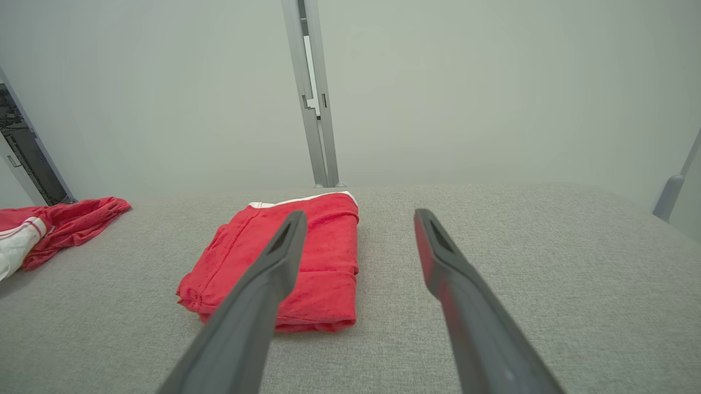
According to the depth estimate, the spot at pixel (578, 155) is seventy centimetres from the camera.
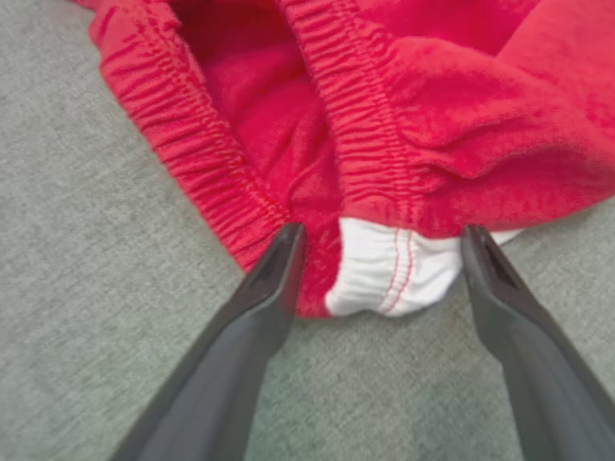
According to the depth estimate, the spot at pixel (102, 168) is twelve centimetres from the camera.
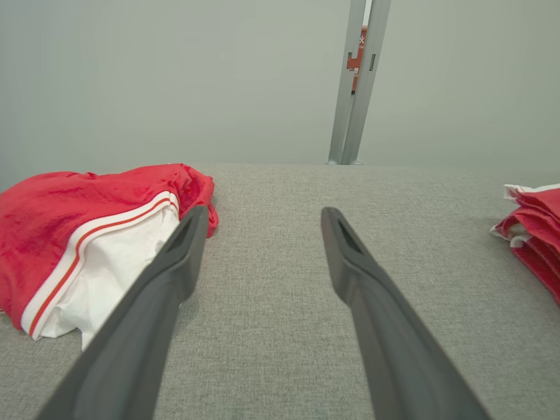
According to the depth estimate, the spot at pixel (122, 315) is six centimetres from the camera.
